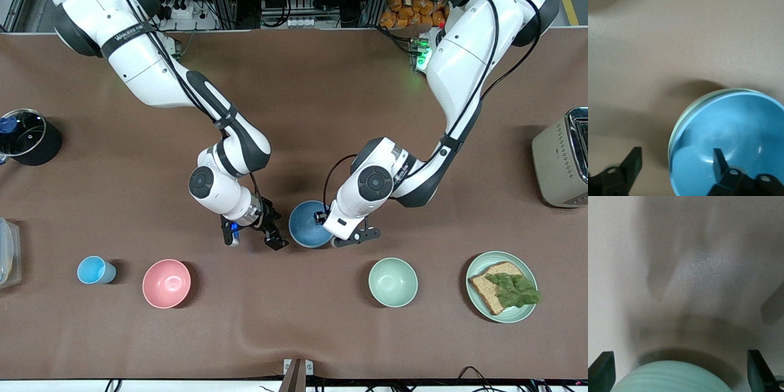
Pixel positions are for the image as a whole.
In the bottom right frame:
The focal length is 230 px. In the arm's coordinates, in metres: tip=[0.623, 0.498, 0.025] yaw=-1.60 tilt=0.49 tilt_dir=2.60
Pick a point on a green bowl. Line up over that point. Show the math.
Green bowl: pixel (666, 381)
Going straight down, the gripper lands at: (691, 328)
Error right in the picture ≈ -0.008 m
Error up in the picture ≈ -0.014 m
Picture right, in the arm's axes = (cos(yaw), sin(yaw)) = (cos(-1.60), sin(-1.60)) = (-0.029, -1.000)
Picture up, in the arm's axes = (-sin(yaw), cos(yaw)) = (1.000, -0.029)
Move = error right × picture right + error up × picture up = -0.008 × (-0.029, -1.000) + (-0.014) × (1.000, -0.029) = (-0.014, 0.008) m
Goal = tip + move = (0.623, 0.498) + (-0.014, 0.008) = (0.609, 0.506) m
Length of the move = √((-0.014)² + 0.008²) = 0.016 m
Lined up before moving (within 0.02 m)? 0.016 < 0.02, so yes
